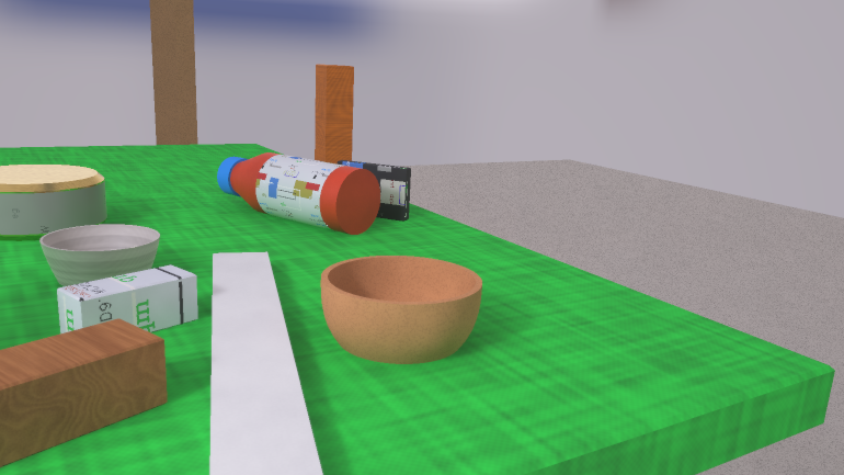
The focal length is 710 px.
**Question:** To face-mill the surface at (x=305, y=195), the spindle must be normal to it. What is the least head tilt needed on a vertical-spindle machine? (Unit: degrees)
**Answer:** 83

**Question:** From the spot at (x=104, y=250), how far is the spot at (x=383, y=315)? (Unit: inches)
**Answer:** 6

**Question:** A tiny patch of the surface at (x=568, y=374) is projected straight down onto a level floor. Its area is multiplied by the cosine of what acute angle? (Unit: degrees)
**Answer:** 0

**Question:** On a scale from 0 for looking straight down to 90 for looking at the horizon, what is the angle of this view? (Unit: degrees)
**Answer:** 76

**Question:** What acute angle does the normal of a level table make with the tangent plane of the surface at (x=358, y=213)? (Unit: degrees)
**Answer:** 0

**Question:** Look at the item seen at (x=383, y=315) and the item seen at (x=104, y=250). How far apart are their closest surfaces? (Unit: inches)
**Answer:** 4

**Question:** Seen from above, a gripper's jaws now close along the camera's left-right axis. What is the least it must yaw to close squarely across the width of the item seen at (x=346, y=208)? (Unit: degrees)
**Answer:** 54

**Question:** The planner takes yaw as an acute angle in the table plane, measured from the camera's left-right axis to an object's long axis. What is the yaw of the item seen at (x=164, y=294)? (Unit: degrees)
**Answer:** 50

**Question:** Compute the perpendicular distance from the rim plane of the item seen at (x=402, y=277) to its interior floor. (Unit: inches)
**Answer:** 1

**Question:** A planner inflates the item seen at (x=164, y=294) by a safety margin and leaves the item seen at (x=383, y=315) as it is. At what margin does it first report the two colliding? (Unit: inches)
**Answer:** 2

